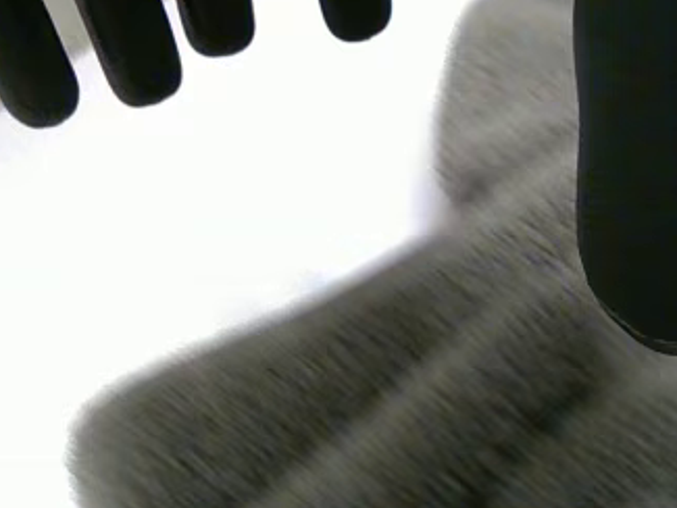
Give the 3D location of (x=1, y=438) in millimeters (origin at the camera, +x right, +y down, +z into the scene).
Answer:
(-144, 79, 352)

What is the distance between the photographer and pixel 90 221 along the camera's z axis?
464 mm

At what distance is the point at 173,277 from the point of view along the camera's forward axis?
1.294 feet

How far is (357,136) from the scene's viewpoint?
1.434ft

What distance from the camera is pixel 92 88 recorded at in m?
0.586

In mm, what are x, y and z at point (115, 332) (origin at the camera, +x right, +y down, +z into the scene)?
(-103, 36, 379)

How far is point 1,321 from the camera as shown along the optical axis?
0.423 metres

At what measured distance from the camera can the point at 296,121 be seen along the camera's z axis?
46.6 cm

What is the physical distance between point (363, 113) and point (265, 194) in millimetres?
77

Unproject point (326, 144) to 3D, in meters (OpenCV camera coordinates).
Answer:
(-0.007, -0.059, 0.438)

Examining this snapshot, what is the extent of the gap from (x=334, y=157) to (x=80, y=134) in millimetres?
209

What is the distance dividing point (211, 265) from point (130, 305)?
4.3cm

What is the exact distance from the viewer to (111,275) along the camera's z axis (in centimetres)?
41.7

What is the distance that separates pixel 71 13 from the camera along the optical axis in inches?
25.43

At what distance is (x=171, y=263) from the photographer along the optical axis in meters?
0.404

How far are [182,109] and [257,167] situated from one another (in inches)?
4.32
